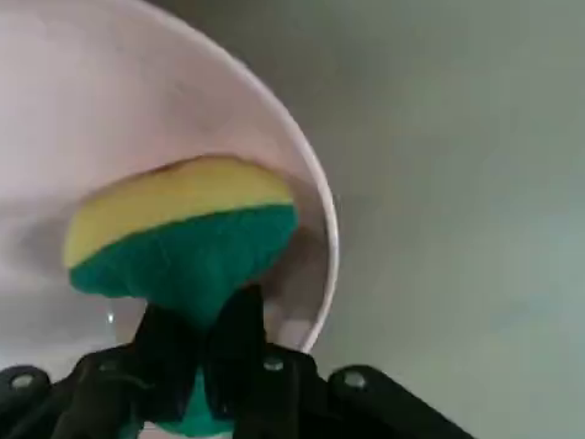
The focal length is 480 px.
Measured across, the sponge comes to six centimetres.
